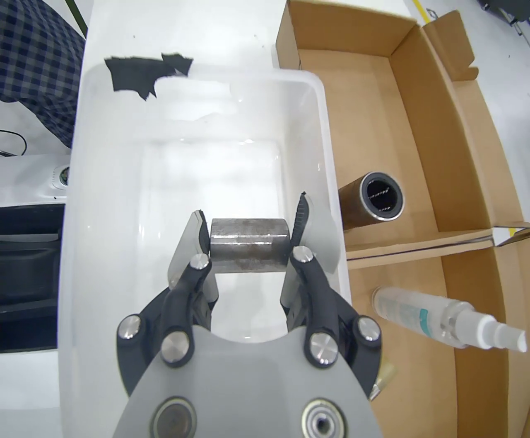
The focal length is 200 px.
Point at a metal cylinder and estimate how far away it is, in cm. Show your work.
Location: (365, 205)
Edge pixels: (365, 174), (376, 223)
Size in pixels = √((376 - 365)² + (223 - 174)²) = 50 px
True size ≈ 4.8 cm
Depth = focal length × true size / size in pixels = 200 × 4.8 / 50 = 19.2 cm
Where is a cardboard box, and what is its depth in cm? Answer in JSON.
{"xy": [407, 110], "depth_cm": 29.2}
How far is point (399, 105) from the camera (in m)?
0.299
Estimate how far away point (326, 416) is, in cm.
4.3
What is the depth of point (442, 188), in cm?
25.1
